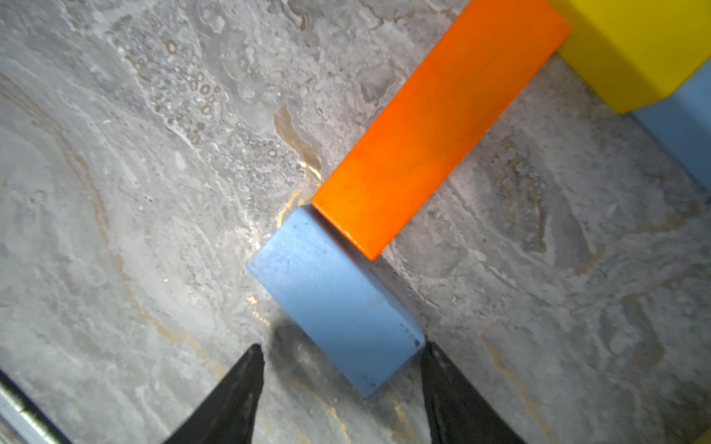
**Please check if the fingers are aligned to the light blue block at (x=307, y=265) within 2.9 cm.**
No.

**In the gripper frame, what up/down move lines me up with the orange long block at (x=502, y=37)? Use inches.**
3.9 in up.

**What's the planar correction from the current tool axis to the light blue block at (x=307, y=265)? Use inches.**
0.5 in left, 1.5 in up.

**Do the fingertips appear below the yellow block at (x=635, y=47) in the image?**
Yes.

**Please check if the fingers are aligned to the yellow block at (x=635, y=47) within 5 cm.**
No.

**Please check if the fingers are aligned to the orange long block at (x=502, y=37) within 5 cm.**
No.

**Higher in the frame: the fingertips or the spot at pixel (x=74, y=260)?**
The spot at pixel (x=74, y=260).

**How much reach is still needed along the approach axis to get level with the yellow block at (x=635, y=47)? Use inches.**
Around 0.9 in.

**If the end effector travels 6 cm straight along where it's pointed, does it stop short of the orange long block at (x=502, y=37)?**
No.

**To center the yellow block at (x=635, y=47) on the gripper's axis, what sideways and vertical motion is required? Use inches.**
3.3 in right, 3.8 in up.

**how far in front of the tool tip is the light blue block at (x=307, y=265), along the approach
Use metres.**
Around 0.005 m.

